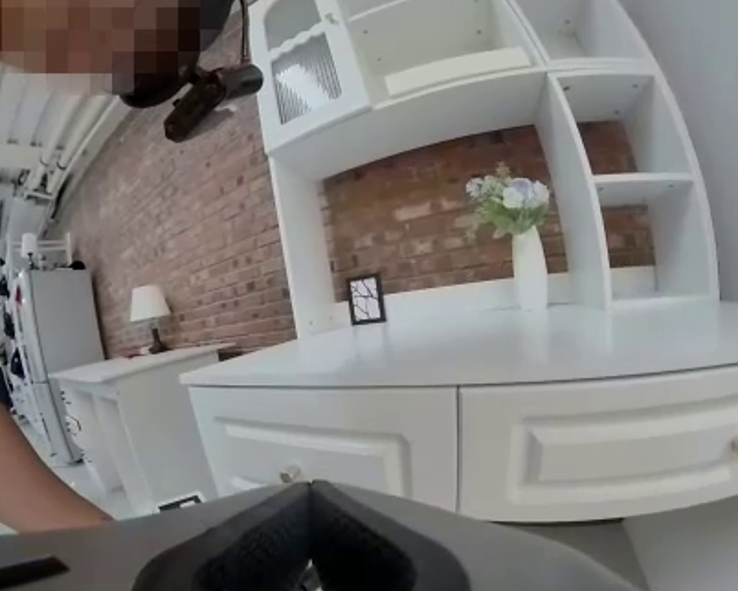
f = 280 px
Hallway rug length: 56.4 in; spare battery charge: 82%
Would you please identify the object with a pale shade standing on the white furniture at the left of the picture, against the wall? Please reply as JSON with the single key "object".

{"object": "table lamp"}

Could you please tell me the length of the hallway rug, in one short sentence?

The hallway rug is 56.4 in long.

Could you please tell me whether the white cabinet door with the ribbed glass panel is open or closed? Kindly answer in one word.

Open

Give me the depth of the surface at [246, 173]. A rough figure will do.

115cm

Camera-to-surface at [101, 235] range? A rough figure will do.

167cm

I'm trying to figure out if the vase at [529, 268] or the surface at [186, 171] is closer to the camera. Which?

The vase at [529, 268]

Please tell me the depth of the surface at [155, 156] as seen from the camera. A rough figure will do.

138cm

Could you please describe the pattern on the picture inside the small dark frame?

Dark, branching lines on white

